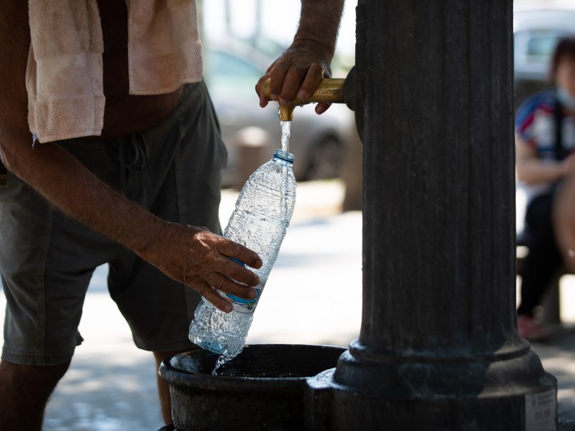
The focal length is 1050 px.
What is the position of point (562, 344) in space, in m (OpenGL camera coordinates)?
(1.44, -0.68, -5.51)

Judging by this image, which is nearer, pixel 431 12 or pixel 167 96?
pixel 431 12

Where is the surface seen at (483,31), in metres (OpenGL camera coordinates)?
(0.41, 0.39, -2.21)

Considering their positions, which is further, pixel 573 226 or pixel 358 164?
pixel 358 164

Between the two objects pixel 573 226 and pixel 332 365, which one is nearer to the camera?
pixel 573 226

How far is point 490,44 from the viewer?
222 cm

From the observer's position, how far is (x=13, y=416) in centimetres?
302

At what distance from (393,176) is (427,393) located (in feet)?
1.52

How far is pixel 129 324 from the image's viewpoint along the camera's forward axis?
3224 millimetres

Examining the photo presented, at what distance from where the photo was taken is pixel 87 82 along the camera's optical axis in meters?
2.57

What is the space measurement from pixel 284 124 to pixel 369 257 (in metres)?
0.52

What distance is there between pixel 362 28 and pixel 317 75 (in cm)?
23

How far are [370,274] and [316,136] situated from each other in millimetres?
11967

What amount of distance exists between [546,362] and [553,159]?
4.37ft

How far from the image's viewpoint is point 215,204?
10.4ft

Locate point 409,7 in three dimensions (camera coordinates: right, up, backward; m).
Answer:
(0.26, 0.44, -2.22)

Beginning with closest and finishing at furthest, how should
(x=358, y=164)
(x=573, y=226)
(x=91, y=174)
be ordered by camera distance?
1. (x=573, y=226)
2. (x=91, y=174)
3. (x=358, y=164)

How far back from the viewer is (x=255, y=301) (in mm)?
2537

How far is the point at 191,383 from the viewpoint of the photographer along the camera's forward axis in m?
2.44

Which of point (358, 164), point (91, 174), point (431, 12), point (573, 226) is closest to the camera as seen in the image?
point (573, 226)

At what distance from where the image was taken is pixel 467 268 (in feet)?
7.27

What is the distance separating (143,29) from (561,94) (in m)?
3.76

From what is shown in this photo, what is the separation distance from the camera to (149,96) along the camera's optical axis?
2.92 meters
